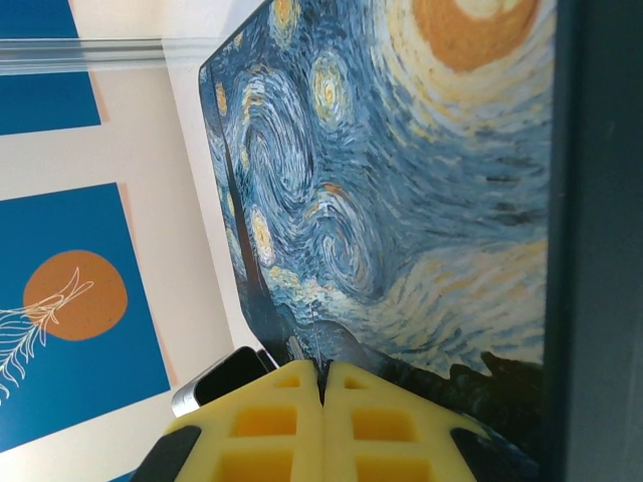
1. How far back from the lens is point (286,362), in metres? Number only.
0.151
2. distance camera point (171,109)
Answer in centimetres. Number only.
76.7
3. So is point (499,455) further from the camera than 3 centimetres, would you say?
yep
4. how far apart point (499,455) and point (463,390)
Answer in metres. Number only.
0.015
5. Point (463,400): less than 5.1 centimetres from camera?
nope
